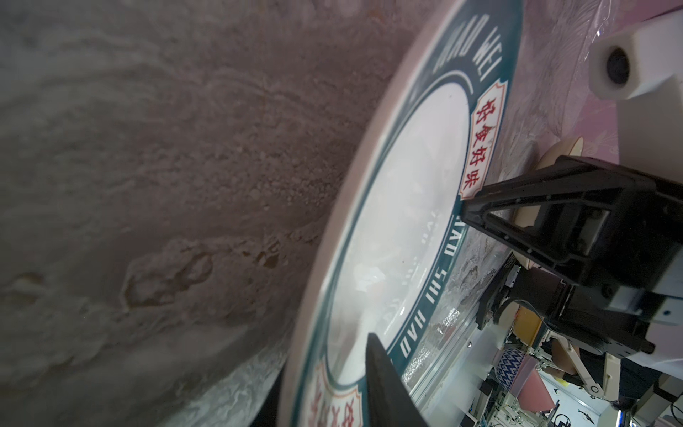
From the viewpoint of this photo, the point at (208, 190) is 0.065 m away.
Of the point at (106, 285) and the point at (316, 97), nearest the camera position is the point at (106, 285).
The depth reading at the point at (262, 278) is 0.085 m.
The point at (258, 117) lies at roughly 0.068 m from the camera.
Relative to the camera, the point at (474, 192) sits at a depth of 0.176 m.
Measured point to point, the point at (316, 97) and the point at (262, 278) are 0.061 m apart.
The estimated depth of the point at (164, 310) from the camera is 0.067 m.
